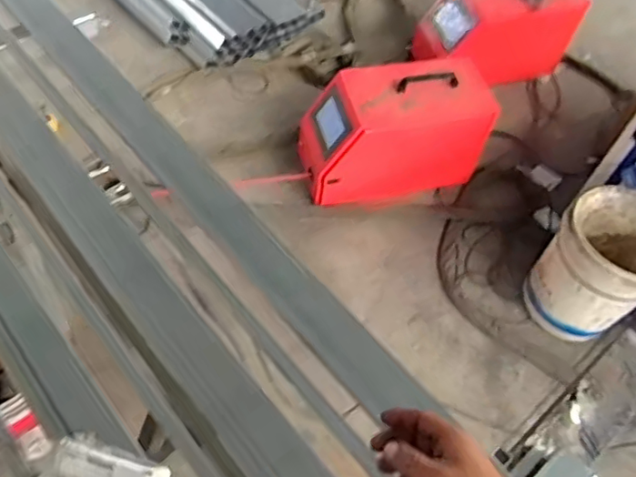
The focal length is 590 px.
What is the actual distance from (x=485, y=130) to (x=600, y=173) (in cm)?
38.4

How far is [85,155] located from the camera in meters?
0.939

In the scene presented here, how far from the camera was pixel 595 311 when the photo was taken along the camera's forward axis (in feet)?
5.196

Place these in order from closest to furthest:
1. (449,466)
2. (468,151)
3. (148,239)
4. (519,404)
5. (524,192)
1. (449,466)
2. (148,239)
3. (519,404)
4. (468,151)
5. (524,192)

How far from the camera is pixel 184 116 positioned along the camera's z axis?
2.085m

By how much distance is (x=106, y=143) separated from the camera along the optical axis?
96.1 cm

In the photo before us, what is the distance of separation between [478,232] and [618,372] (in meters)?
1.079

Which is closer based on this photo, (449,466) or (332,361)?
(449,466)

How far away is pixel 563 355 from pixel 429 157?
0.718m

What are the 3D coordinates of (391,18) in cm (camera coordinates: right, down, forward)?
(30.3, -90.5, 243.2)

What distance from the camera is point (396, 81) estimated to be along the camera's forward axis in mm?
1740

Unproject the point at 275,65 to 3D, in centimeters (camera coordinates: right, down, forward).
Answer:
(-16.3, -66.1, 224.2)

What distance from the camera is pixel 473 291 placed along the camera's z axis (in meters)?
1.790

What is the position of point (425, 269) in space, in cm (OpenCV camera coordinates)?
(32.9, 9.6, 181.1)

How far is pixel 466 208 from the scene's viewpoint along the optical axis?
2.070 m

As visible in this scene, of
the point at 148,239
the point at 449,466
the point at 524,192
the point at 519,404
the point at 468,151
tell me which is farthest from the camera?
the point at 524,192

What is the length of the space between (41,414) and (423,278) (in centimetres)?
128.2

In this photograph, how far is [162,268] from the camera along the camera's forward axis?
0.834m

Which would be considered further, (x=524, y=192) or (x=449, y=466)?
(x=524, y=192)

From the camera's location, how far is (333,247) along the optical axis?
5.760ft

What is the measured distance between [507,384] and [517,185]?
0.808m

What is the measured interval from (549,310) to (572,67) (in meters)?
1.232
